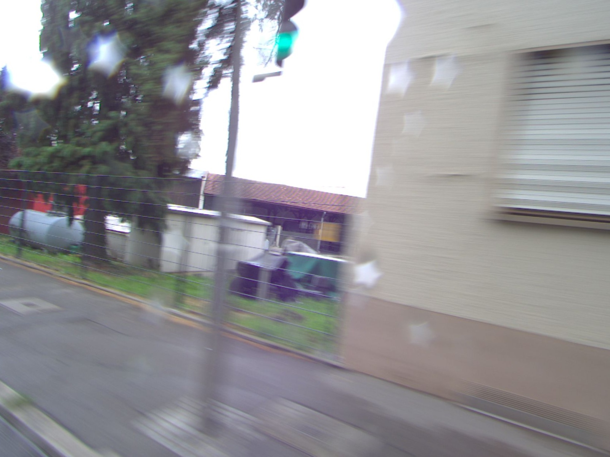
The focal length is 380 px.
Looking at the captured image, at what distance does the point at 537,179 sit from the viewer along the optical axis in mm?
3298

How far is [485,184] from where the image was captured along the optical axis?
11.5ft

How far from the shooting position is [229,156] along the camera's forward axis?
259 inches

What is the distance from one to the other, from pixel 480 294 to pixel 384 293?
0.89 meters

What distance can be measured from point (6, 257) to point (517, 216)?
9.50m

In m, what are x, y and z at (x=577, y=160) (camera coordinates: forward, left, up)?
(3.19, -2.24, 0.54)

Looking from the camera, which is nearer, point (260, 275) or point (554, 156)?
point (554, 156)

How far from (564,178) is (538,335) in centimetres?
128

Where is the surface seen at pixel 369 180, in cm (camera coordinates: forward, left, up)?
(404, -68, 49)

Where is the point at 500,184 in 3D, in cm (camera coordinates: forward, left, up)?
(342, -173, 37)

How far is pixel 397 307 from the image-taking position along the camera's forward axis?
380cm

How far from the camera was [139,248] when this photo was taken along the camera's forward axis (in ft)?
38.8

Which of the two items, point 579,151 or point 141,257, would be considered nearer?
point 579,151

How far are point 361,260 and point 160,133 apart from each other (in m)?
4.27

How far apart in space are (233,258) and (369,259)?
1894 mm

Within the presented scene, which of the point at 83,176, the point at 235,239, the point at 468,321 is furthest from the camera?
the point at 83,176

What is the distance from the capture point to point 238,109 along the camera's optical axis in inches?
98.8

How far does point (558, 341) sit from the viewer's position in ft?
10.3

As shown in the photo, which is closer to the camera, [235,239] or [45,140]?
[235,239]

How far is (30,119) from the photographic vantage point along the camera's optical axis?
27.9ft

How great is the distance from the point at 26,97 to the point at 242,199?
9037 mm

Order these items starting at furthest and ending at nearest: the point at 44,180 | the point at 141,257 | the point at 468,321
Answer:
the point at 141,257, the point at 44,180, the point at 468,321

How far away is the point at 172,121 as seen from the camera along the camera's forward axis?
18.8 ft
